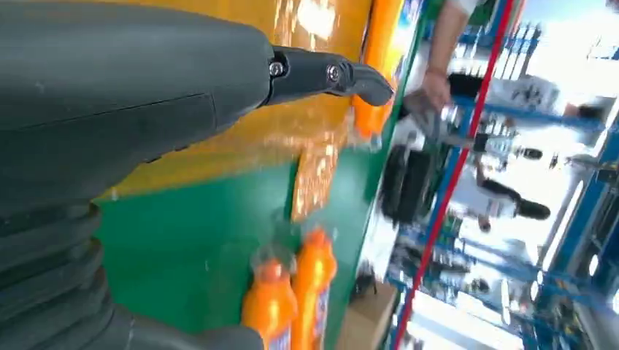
Question: From the camera's point of view, is the surface at (250,257) more than 80 cm away?
Options: No | Yes
Answer: No

Question: Compared with the surface at (404,117), is the surface at (335,47) closer to the camera?
Options: No | Yes
Answer: Yes

Question: what is distance of the surface at (372,48) to the camera
Options: 48.8 cm | 31.6 cm
Answer: 48.8 cm

Question: What's nearer the camera in this picture, the surface at (240,307) or the surface at (299,254)?
Options: the surface at (299,254) | the surface at (240,307)
Answer: the surface at (240,307)

Question: If I'm looking through this camera, how far away is the surface at (263,302)?
Options: 106.1 cm | 41.7 cm | 26.1 cm | 66.5 cm
Answer: 41.7 cm

Question: Any idea how far the surface at (372,48) is from the surface at (263,302)?
Options: 9.2 cm | 86.1 cm | 40.8 cm | 19.3 cm
Answer: 40.8 cm

